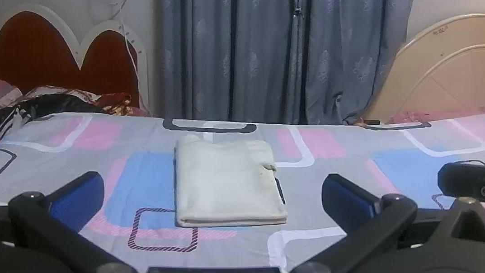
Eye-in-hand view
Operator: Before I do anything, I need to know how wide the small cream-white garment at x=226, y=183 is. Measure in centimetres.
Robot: About 18.7 cm.
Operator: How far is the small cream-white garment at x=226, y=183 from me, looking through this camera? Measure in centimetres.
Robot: About 59.5 cm.
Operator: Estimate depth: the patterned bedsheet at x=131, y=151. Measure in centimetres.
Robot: About 77.7 cm.
